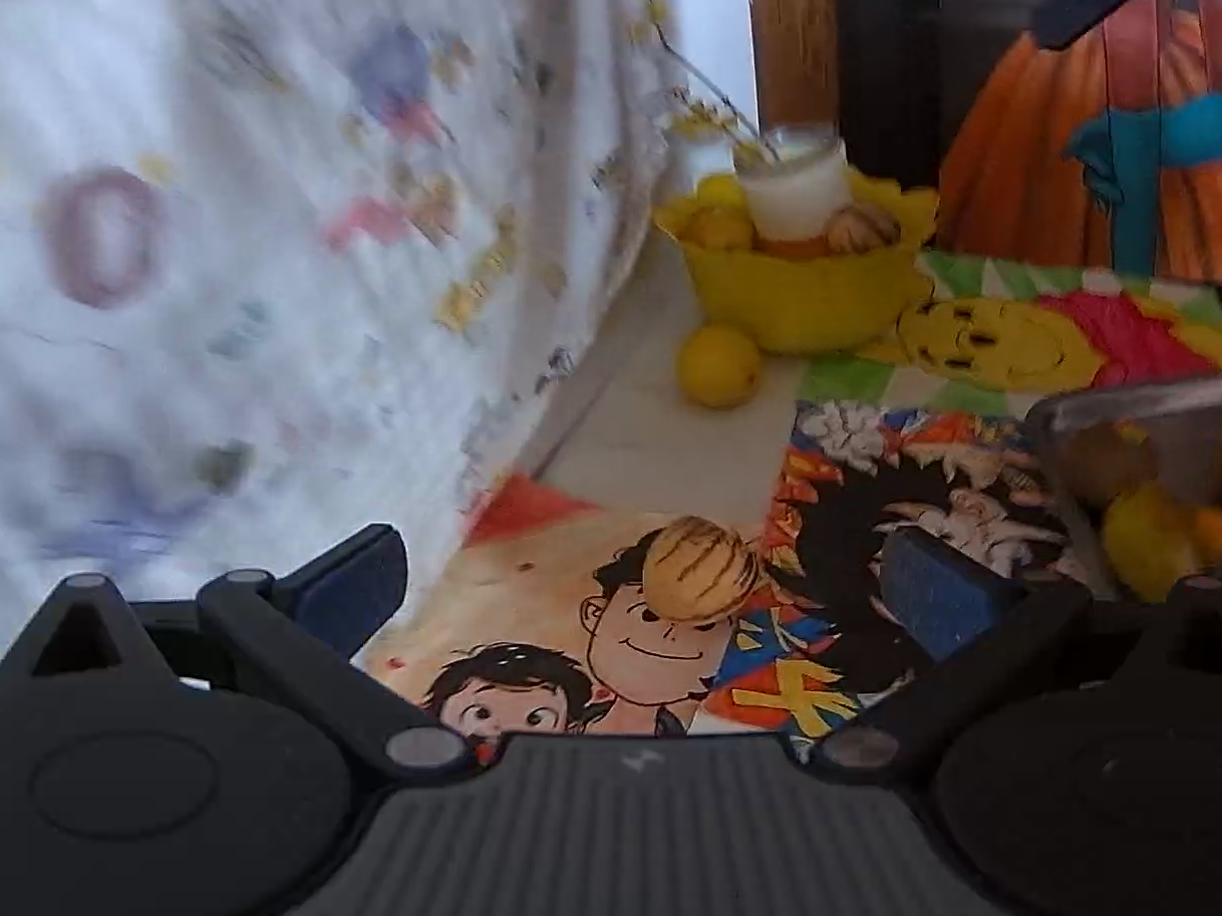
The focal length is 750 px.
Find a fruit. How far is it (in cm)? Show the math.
Location: (717, 363)
Edges: (676, 367), (760, 367)
Size in the image = 760 − 676 = 84 px
True size ≈ 5.6 cm
Distance = focal length × true size ÷ size in the image = 750 × 5.6 ÷ 84 = 50.0 cm
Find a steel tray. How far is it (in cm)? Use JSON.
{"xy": [1191, 417], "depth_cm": 40.6}
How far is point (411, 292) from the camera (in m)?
0.26
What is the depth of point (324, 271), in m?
0.22
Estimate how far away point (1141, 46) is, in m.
0.67
